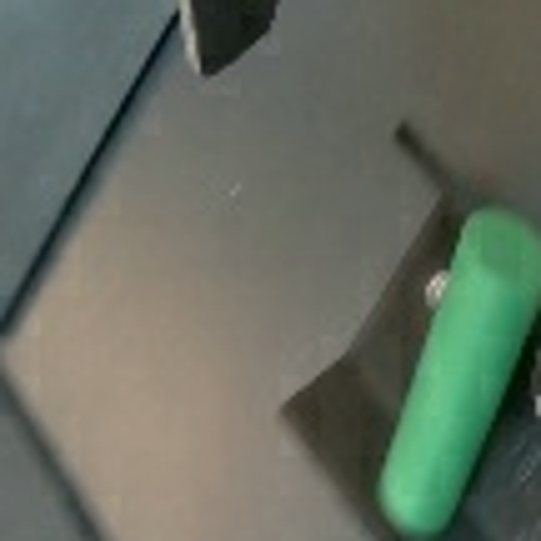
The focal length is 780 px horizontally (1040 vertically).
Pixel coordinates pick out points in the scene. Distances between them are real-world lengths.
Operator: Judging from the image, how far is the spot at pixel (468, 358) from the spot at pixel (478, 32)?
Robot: 5.6 inches.
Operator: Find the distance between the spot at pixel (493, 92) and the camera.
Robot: 13.7 inches.
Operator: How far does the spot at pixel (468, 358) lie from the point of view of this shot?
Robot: 10.4 inches.
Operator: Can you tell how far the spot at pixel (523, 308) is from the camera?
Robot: 9.9 inches.
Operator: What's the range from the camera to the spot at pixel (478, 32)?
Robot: 14.0 inches.
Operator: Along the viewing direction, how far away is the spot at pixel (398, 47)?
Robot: 14.7 inches.
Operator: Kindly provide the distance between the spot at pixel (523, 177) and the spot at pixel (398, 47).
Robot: 3.1 inches.
